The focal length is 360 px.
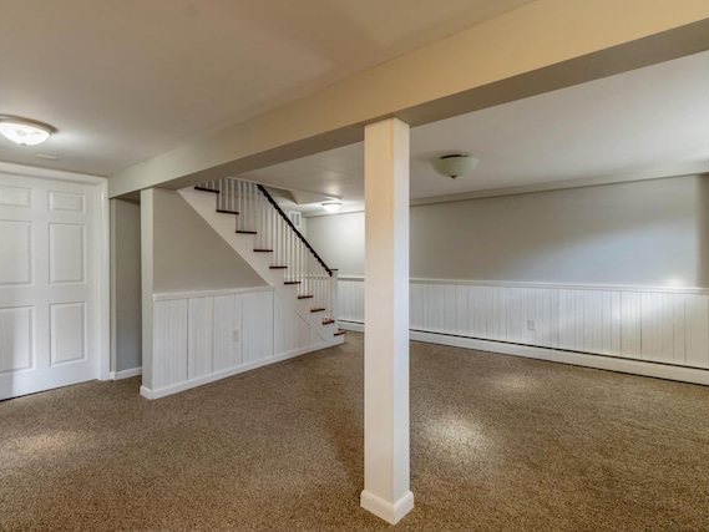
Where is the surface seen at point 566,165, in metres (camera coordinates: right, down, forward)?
(2.15, -1.02, 3.65)

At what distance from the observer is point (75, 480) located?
2109 mm

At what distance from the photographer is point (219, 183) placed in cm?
400

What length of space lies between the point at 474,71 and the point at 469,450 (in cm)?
227

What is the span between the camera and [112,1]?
131cm

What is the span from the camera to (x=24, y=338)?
3436 millimetres

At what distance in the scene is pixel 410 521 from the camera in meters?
1.77

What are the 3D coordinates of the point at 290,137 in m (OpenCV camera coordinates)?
(-0.37, -0.76, 2.12)

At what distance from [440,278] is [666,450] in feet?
11.2

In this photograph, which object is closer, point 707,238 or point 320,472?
point 320,472

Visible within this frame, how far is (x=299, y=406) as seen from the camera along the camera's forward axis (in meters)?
3.16

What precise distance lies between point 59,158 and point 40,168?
1.42 feet

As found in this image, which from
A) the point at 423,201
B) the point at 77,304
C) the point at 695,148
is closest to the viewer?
the point at 695,148

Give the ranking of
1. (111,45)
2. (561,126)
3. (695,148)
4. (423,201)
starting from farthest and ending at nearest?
(423,201), (695,148), (561,126), (111,45)

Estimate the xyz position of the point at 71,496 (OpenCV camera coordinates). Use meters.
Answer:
(-1.55, 1.27, 1.97)

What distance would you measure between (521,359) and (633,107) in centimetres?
323

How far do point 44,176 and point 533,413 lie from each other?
503 centimetres

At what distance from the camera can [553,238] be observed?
4.57 m

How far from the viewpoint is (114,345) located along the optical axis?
3.90 meters

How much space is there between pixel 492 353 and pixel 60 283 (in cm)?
515

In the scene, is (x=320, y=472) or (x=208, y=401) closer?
(x=320, y=472)

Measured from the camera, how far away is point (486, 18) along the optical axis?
1395 mm

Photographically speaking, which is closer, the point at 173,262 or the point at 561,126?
the point at 561,126
